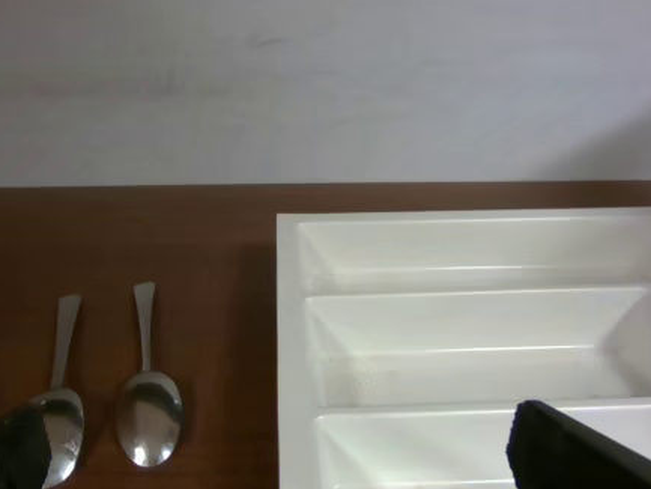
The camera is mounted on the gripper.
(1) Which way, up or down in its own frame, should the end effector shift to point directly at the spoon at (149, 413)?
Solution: down
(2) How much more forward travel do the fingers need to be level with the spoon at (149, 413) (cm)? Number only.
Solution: 15.4
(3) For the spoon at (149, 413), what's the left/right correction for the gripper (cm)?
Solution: left: 8.1
